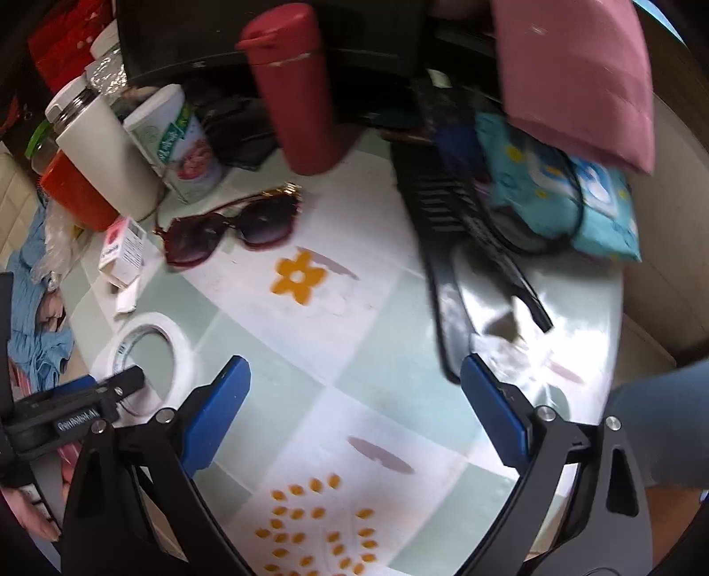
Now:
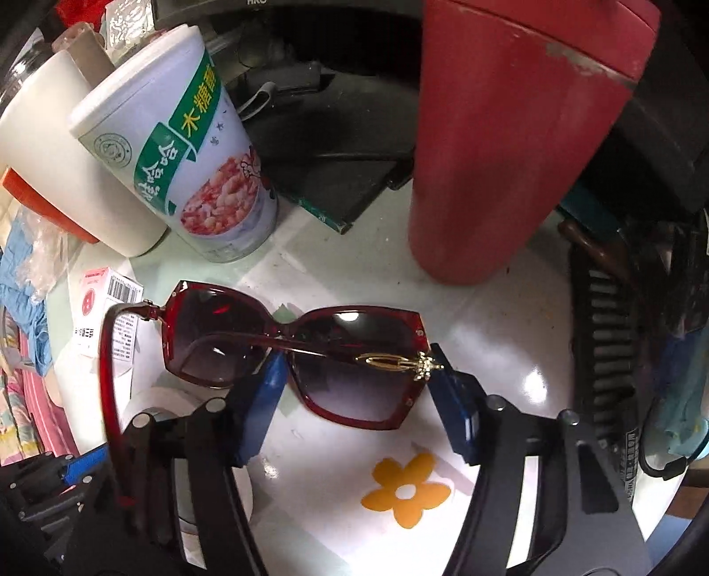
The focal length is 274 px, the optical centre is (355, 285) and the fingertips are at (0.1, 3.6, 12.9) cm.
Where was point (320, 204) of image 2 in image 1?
[244, 161]
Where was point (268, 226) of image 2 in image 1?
[218, 178]
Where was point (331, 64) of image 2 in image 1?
[247, 94]
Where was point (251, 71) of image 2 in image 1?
[199, 107]
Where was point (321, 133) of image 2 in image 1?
[243, 130]
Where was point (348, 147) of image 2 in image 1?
[256, 133]
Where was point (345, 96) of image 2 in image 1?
[255, 110]
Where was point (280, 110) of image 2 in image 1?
[220, 126]
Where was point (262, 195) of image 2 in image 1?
[214, 160]
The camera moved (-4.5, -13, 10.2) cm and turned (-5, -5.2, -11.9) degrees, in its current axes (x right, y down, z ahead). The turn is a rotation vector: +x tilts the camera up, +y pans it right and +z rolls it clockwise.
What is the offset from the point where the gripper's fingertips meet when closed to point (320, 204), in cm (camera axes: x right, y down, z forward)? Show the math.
Match in image 1: (244, 161)
Lens distortion: too large to triangulate
Depth ≈ 15.0 cm
Right of the camera ≈ -2.0 cm
Down from the camera ≈ -4.6 cm
From the fingertips = (right, down, depth) - fingertips = (-2.0, -4.6, 15.0) - (0.1, 3.6, 12.9) = (-2.1, -8.2, 2.1) cm
Between the fingers? no
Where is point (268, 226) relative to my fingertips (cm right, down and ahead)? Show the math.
Match in image 1: (218, 178)
Lens distortion: too large to triangulate
Depth ≈ 15.1 cm
Right of the camera ≈ -5.1 cm
Down from the camera ≈ -3.4 cm
From the fingertips = (right, down, depth) - fingertips = (-5.1, -3.4, 15.1) - (0.1, 3.6, 12.9) = (-5.2, -7.0, 2.2) cm
Between the fingers? no
